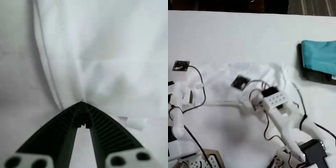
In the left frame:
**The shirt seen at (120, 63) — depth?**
about 0.11m

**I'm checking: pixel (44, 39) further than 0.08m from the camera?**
yes

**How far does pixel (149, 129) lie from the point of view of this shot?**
about 0.13m

